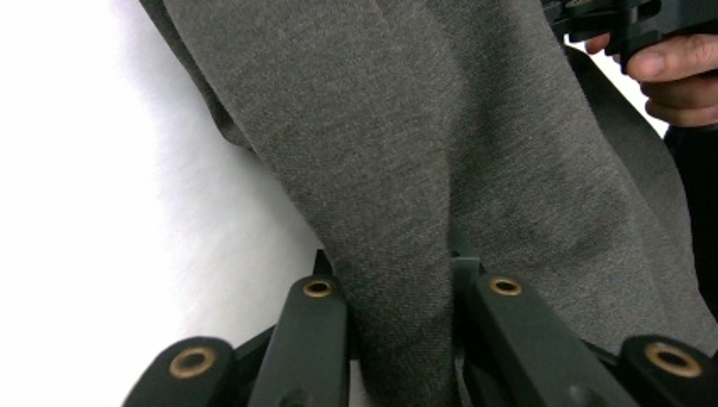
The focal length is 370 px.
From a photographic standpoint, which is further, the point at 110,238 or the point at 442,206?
the point at 110,238

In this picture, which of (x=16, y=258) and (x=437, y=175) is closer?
(x=437, y=175)

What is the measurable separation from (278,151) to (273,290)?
0.293 feet

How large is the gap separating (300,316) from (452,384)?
0.124 ft

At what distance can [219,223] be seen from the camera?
14.8 cm

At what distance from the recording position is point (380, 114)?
0.250 ft

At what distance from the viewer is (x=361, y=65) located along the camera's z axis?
7.6cm

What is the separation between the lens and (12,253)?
0.116 m

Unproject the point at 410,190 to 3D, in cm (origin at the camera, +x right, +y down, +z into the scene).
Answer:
(1.1, -0.3, 7.7)

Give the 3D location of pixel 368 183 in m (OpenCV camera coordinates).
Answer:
(0.002, -0.004, 0.075)

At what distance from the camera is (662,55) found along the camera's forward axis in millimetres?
193

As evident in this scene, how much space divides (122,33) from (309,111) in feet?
0.418

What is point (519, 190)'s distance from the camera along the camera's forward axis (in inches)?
5.47

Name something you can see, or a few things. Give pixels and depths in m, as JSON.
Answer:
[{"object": "garment", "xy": [407, 128], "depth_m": 0.078}]

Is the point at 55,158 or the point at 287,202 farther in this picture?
the point at 287,202

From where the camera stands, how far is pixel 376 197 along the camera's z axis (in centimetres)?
7.6

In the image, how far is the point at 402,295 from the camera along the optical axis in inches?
2.98
